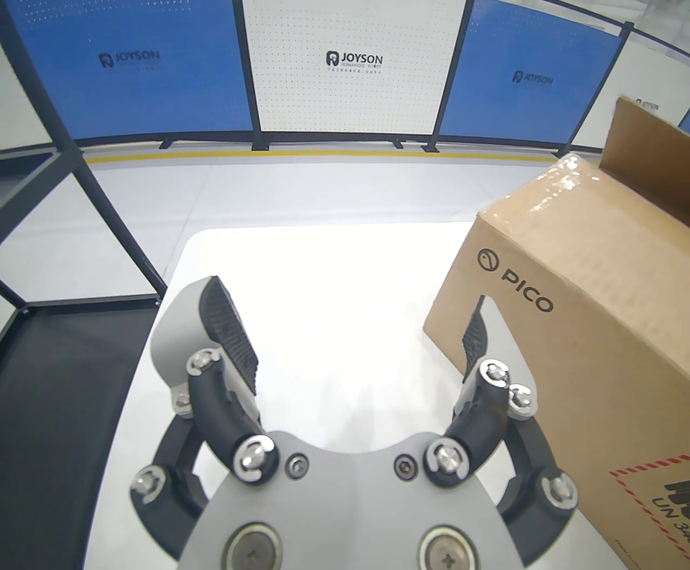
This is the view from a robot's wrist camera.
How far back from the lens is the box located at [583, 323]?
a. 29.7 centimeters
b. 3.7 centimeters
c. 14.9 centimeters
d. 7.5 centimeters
c

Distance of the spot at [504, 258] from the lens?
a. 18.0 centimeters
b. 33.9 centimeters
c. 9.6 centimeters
a

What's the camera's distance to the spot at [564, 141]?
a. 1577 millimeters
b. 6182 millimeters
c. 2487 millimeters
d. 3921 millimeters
c

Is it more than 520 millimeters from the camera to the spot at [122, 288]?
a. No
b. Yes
b

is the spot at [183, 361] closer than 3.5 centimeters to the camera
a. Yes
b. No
b

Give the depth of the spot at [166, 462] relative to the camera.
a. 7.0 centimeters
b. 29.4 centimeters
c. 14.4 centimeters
a

